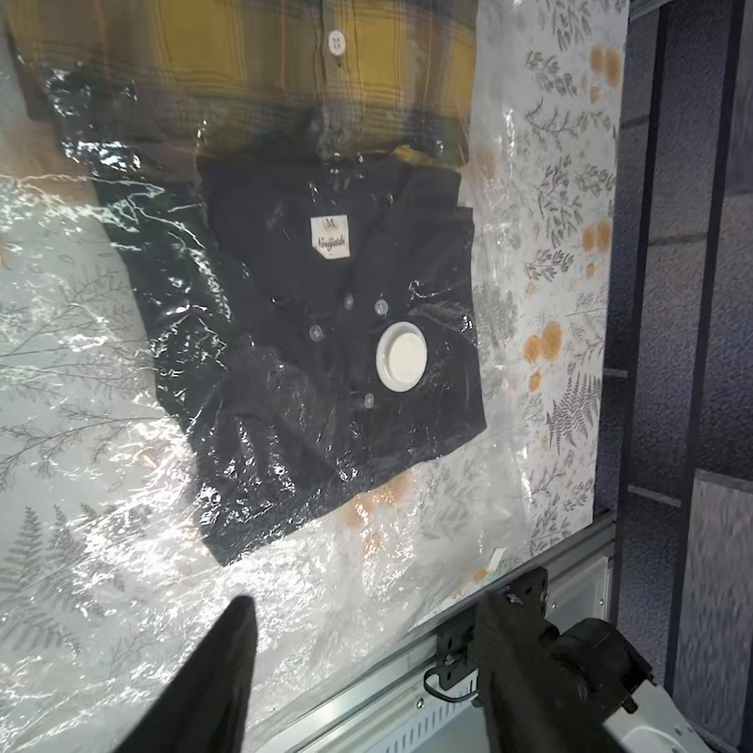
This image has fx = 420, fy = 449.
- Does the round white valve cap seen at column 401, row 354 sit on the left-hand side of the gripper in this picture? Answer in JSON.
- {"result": false}
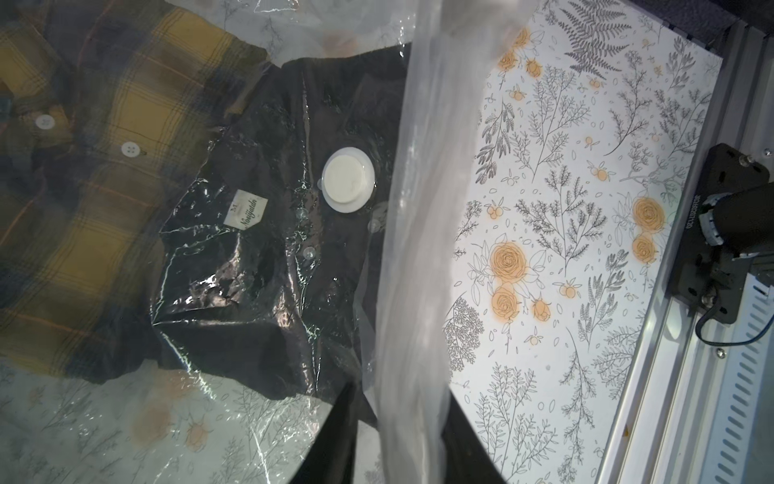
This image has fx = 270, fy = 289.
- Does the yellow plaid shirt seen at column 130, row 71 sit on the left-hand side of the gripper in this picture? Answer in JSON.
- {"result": true}
